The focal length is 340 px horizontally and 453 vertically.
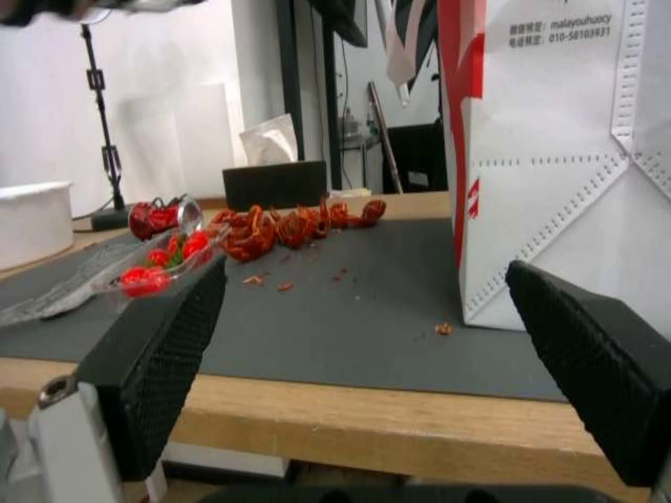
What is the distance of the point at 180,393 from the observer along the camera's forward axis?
0.288 feet

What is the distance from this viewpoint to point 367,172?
7.771ft

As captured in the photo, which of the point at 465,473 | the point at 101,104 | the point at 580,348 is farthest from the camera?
the point at 101,104

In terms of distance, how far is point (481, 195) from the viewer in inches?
9.67

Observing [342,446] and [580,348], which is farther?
[342,446]

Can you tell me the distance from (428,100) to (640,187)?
2731 millimetres

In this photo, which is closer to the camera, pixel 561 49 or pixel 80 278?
pixel 561 49

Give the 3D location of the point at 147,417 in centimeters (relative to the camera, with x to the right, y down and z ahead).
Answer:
(-4.1, 2.7, 7.4)

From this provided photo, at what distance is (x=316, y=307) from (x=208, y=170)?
684 millimetres

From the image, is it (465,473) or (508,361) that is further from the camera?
(508,361)

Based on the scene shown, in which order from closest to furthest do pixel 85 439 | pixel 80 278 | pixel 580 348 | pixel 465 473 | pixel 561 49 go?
1. pixel 85 439
2. pixel 580 348
3. pixel 465 473
4. pixel 561 49
5. pixel 80 278

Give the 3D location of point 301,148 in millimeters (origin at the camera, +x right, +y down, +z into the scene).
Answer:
(-106, -234, 1015)

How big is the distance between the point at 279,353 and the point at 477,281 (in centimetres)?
15.8

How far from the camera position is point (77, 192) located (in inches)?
41.16

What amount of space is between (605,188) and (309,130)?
1014 mm

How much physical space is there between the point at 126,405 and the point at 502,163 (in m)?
0.24

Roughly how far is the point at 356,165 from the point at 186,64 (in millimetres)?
1219

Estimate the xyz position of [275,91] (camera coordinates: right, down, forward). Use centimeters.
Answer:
(-18.7, -36.7, 102.4)

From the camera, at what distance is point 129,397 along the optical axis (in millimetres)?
68

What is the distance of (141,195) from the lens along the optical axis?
1000 millimetres

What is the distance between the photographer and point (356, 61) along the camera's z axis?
269.0 centimetres

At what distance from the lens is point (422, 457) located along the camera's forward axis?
0.18m

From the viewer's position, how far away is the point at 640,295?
0.23m
